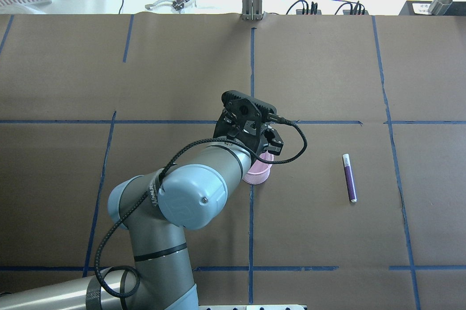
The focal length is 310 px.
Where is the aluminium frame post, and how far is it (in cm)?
(252, 9), 99.3 cm
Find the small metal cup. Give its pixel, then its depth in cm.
(439, 7), 107.7 cm
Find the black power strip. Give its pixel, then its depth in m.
(305, 10), 1.133 m
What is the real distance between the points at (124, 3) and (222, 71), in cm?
57.5
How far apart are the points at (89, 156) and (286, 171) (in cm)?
54.6
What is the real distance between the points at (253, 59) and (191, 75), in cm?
19.9
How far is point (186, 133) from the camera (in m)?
0.885
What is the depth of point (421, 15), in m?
1.040
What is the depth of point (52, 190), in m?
0.820
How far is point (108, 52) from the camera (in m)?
0.979
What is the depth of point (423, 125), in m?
0.898
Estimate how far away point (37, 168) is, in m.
0.839
